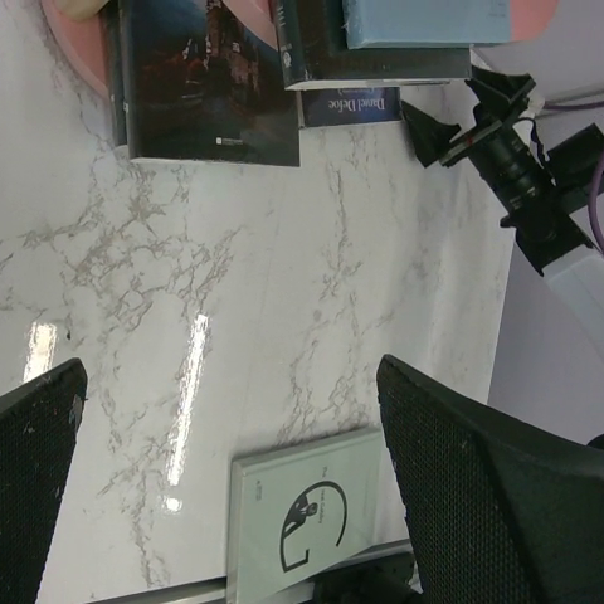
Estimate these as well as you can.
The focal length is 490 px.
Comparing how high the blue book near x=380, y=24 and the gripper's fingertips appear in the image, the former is higher.
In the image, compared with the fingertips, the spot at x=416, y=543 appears lower.
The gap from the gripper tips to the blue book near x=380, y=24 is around 0.188 m.
